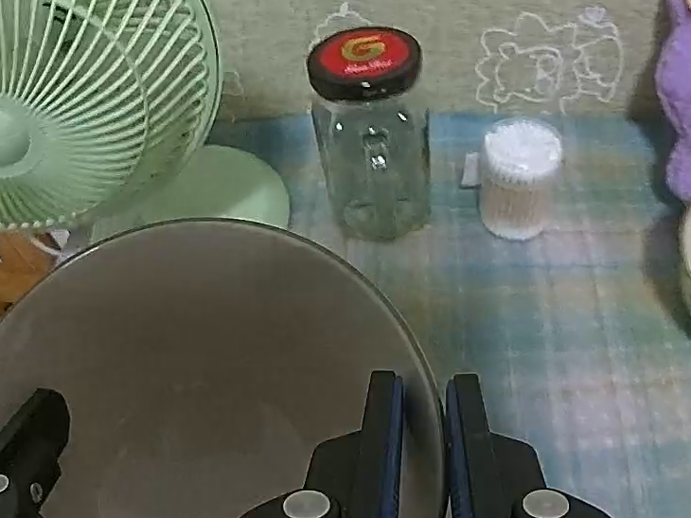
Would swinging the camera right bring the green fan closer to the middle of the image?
no
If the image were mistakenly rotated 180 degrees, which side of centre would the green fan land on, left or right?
right
